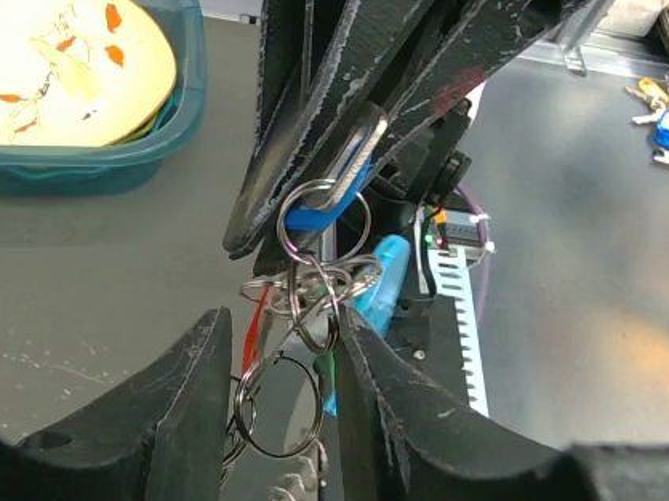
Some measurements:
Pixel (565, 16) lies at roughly 13 cm from the camera.
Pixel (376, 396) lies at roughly 9 cm from the camera.
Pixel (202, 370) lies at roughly 10 cm from the camera.
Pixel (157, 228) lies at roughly 50 cm from the camera.
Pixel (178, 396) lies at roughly 9 cm from the camera.
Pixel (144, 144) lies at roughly 44 cm from the camera.
